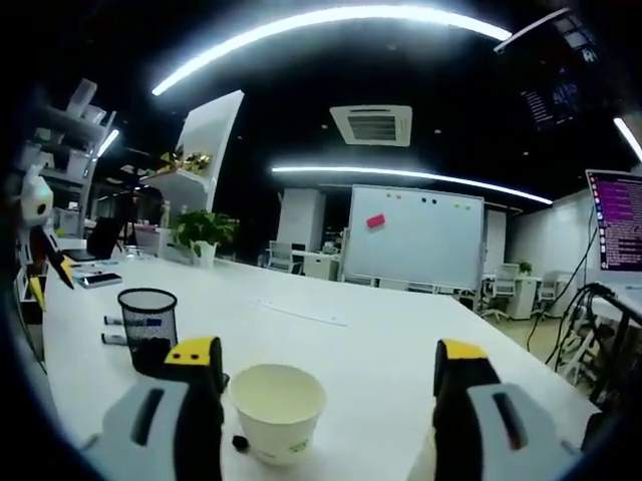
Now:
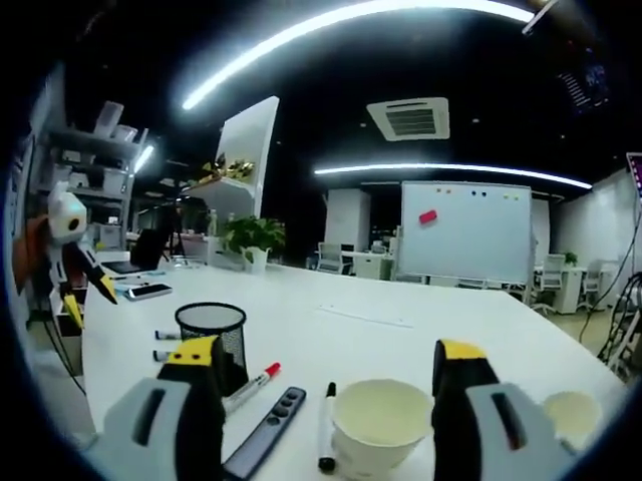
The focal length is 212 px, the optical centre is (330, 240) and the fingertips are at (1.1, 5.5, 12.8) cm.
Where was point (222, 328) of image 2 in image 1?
[155, 309]
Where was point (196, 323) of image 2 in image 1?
[133, 304]
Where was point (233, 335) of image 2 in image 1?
[164, 317]
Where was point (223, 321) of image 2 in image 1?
[156, 304]
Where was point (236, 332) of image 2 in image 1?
[167, 314]
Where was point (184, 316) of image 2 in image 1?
[124, 298]
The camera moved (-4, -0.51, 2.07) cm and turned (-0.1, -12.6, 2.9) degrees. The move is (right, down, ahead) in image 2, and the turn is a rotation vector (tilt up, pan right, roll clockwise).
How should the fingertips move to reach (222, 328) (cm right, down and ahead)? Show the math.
Same point in image 1: (155, 309)
Lens distortion: too large to triangulate
Depth ~ 17.8 cm
Right of the camera ~ -10.8 cm
Down from the camera ~ 8.7 cm
From the fingertips = (right, down, depth) - fingertips = (-10.8, 8.7, 17.8) - (1.1, 5.5, 12.8) = (-11.9, 3.2, 5.0) cm
Would the fingertips close on that exact spot? no
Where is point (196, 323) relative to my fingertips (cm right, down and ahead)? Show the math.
Same point in image 1: (133, 304)
Lens distortion: too large to triangulate
Depth ~ 21.4 cm
Right of the camera ~ -17.1 cm
Down from the camera ~ 10.5 cm
From the fingertips = (right, down, depth) - fingertips = (-17.1, 10.5, 21.4) - (1.1, 5.5, 12.8) = (-18.2, 5.0, 8.6) cm
Would the fingertips close on that exact spot? no
